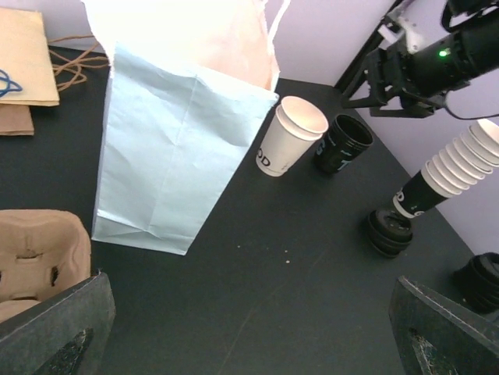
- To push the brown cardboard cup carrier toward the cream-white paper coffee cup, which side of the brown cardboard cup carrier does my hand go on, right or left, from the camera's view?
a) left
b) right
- a) left
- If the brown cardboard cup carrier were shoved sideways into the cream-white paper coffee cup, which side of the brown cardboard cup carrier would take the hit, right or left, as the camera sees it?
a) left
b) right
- b) right
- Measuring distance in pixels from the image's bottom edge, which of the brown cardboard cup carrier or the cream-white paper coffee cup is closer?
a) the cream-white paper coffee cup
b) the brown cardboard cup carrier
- b) the brown cardboard cup carrier
